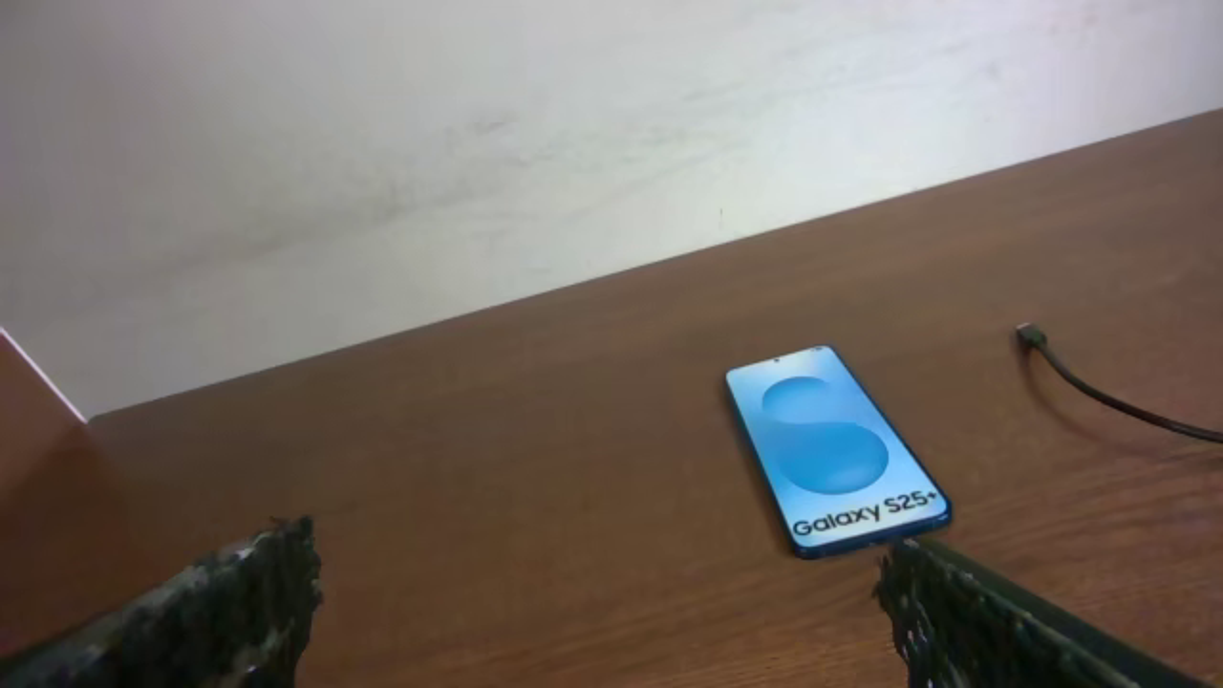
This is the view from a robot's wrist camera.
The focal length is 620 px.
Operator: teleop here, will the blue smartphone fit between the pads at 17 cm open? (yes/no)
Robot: yes
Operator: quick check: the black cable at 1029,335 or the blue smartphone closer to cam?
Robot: the blue smartphone
